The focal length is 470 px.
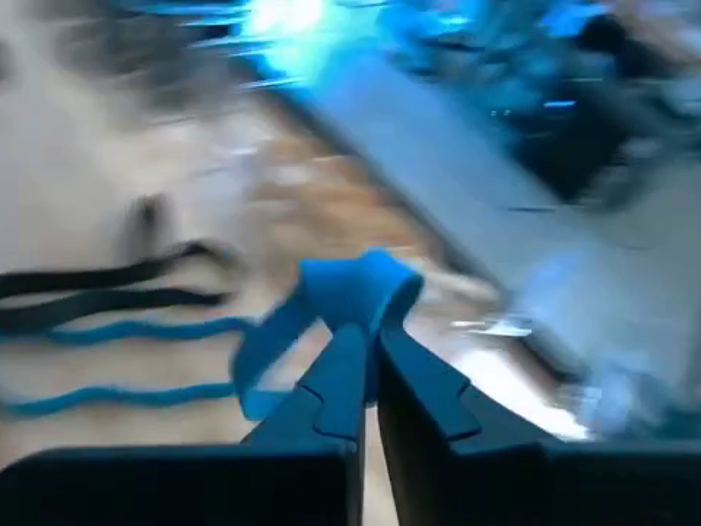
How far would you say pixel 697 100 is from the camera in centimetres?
263.0

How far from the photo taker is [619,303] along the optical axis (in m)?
2.254

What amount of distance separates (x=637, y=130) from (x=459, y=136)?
2.870 feet

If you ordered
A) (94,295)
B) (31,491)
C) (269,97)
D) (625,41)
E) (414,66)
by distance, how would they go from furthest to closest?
1. (414,66)
2. (625,41)
3. (269,97)
4. (94,295)
5. (31,491)

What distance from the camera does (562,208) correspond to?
2626 mm

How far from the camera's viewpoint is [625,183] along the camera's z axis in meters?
2.813

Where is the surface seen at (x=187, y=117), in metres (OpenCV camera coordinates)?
(-0.142, -0.126, 0.404)

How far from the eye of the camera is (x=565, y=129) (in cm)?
258.7

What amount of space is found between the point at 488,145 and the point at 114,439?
2.789 metres

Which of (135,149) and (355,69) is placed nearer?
(135,149)

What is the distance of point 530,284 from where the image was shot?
204.9 centimetres

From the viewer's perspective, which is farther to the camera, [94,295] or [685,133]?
[685,133]

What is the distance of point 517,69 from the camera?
297.5cm

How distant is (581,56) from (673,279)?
4.360 feet

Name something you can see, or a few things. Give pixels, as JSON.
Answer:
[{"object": "blue rubber band", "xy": [348, 292]}]

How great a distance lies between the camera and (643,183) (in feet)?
9.542

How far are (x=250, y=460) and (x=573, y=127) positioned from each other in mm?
2887

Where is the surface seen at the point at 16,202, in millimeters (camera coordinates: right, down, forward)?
(-208, -38, 284)
